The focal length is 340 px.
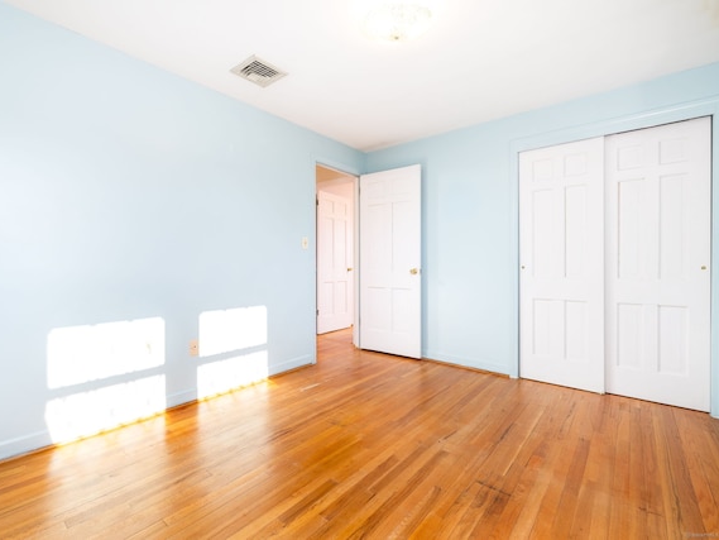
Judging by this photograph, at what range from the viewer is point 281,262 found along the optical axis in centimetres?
340

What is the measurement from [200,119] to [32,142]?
112 centimetres

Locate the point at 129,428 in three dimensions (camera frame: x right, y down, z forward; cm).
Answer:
(-157, 108, 225)

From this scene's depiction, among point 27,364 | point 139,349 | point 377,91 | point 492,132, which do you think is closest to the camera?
point 27,364

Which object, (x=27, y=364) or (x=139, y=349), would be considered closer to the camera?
(x=27, y=364)

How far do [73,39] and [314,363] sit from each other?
3.26 meters

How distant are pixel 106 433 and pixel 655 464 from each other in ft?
10.9

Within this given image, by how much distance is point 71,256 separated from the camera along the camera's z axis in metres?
2.06

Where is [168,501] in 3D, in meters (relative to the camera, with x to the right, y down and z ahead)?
(-0.90, 1.09, 1.56)

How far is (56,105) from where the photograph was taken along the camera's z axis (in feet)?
6.59

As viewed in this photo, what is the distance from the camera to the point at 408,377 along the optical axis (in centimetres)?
333

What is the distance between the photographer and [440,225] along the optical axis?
12.7 ft

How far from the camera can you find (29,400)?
1.93m

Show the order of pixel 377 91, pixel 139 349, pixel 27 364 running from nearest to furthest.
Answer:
1. pixel 27 364
2. pixel 139 349
3. pixel 377 91

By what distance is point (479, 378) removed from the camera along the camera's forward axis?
3323 millimetres

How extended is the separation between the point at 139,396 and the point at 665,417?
378cm

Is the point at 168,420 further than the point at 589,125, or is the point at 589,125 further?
the point at 589,125

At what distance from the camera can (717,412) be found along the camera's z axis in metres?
2.52

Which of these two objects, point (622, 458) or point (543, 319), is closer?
point (622, 458)

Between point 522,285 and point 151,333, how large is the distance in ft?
10.7

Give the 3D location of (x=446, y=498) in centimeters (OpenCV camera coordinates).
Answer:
(41, 108, 162)

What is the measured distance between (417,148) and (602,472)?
11.1ft

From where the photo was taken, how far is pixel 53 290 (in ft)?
6.55
